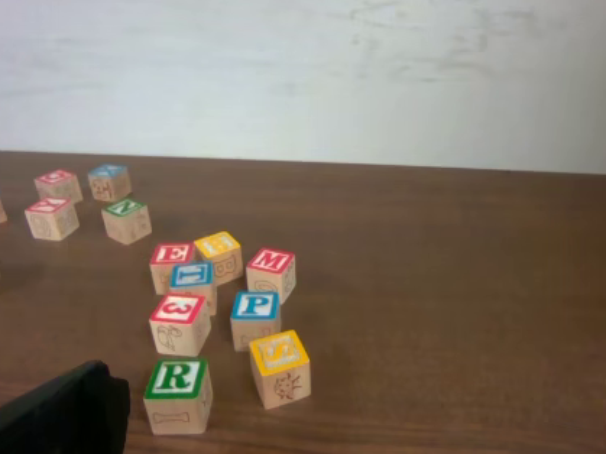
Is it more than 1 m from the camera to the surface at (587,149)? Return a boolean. false
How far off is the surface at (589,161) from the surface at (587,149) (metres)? 0.017 m
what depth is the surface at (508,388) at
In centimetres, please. 30.1 cm
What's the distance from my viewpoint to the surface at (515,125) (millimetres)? 572 mm
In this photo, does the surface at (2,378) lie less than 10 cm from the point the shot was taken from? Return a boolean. false
